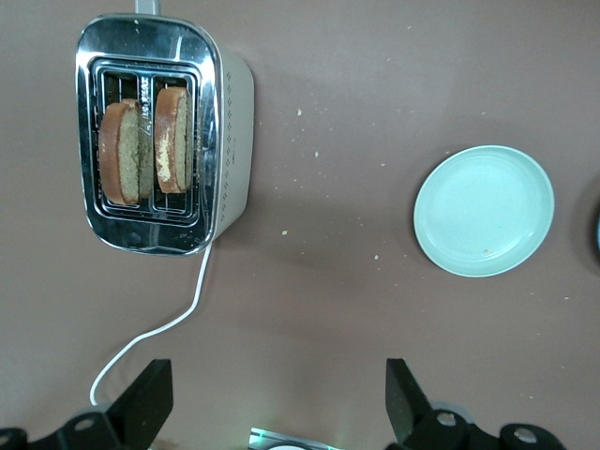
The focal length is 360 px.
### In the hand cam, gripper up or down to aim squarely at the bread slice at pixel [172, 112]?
Up

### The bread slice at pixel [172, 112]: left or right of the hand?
Left

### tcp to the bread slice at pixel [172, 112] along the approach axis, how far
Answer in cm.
~18.2 cm

